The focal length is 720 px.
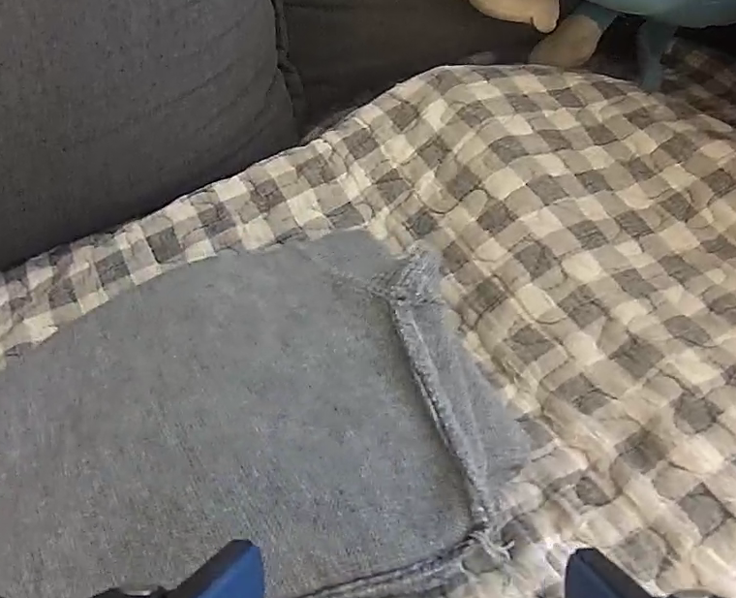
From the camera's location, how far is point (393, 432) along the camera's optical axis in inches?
8.44

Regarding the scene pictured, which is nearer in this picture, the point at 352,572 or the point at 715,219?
the point at 352,572

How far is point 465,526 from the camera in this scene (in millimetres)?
195

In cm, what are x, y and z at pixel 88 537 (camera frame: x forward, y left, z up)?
(19.7, 8.5, -6.9)

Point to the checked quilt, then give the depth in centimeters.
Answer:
(696, 342), 28.1 centimeters

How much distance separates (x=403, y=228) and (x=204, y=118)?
147mm

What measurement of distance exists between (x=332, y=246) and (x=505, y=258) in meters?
0.085

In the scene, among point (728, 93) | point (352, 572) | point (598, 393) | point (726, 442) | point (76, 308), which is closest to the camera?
point (352, 572)

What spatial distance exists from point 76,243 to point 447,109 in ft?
0.777

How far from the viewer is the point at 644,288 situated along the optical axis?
0.307 m

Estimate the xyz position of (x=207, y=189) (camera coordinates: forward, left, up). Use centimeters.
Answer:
(40.1, 9.1, 6.3)

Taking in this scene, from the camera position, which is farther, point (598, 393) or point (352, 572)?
point (598, 393)

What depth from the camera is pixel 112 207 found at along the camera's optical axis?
16.21 inches

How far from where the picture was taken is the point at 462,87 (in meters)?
0.405

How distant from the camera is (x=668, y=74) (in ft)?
1.582

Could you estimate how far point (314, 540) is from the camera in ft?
0.626

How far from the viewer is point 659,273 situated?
0.318m

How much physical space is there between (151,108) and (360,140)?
0.405 feet
